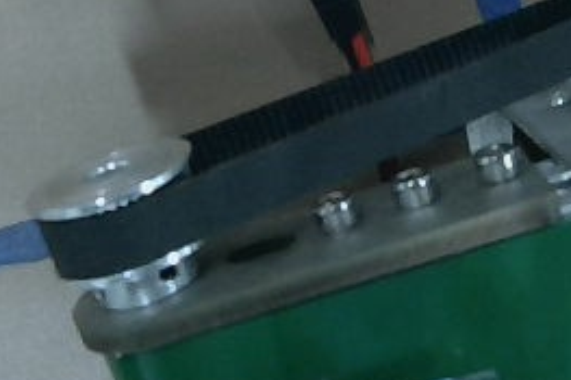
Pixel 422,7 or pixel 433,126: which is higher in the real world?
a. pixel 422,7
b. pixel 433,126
b
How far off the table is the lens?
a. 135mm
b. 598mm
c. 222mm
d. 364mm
c
